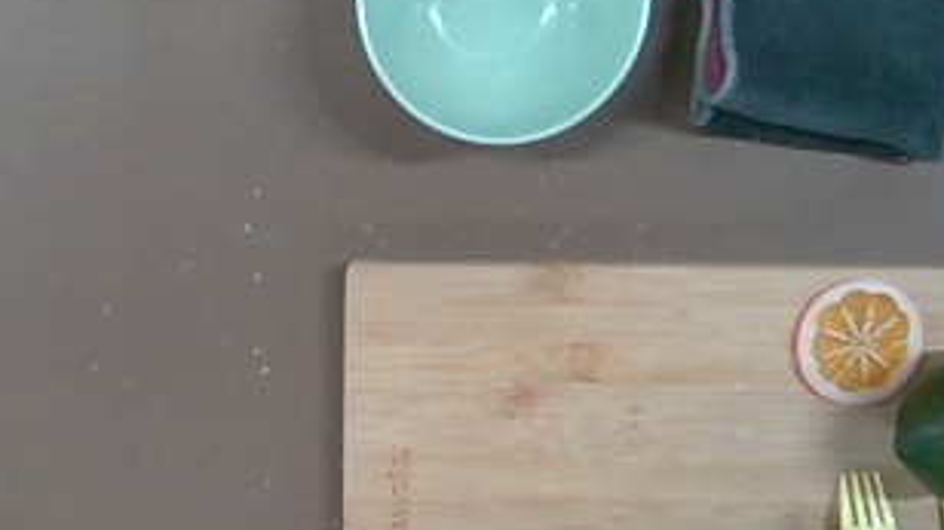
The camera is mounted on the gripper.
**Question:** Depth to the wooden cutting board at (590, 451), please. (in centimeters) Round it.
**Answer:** 55

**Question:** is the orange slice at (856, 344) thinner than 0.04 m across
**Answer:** No.

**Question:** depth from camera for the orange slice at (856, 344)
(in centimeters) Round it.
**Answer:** 54

